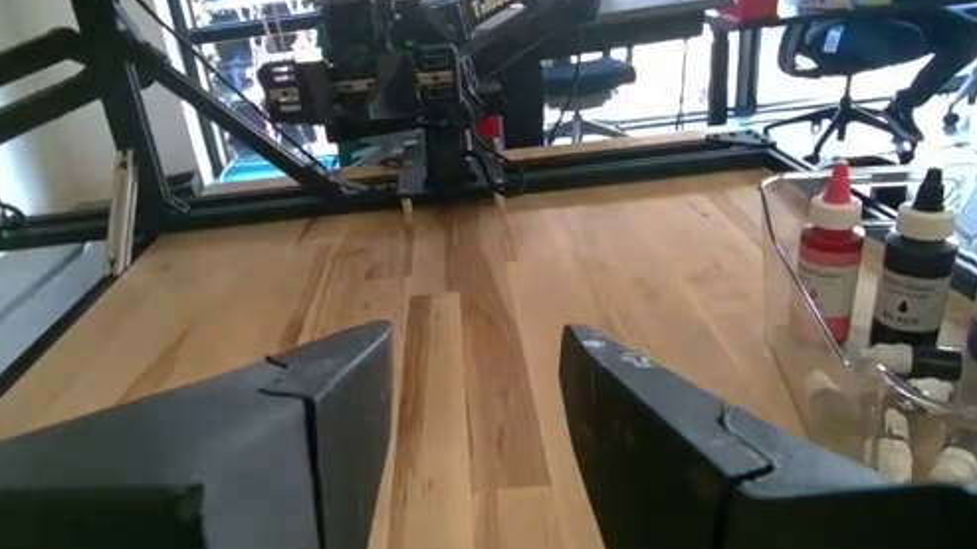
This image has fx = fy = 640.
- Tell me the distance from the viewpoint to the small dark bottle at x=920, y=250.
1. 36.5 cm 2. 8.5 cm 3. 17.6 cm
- 1. 36.5 cm
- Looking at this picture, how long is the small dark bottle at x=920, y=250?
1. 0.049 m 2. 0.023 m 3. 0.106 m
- 3. 0.106 m
